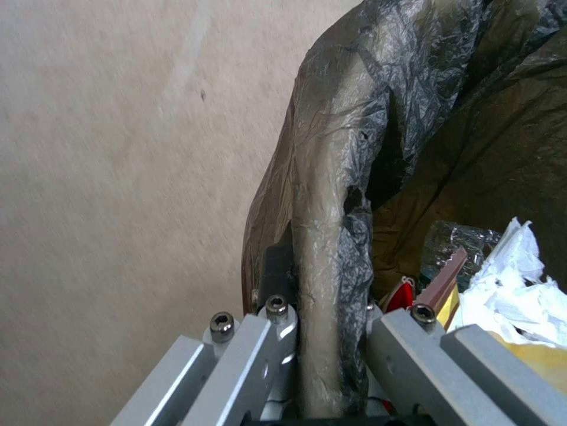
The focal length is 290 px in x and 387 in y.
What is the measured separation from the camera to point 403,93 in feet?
0.432

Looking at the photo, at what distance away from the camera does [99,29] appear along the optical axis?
1.809ft

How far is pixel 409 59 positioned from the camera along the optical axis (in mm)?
132

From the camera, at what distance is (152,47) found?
577 mm

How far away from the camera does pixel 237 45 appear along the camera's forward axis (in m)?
0.624

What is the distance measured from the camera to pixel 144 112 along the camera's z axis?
0.532 m

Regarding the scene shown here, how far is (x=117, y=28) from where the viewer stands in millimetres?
562

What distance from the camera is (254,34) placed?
63.4 centimetres

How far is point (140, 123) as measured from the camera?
521 millimetres
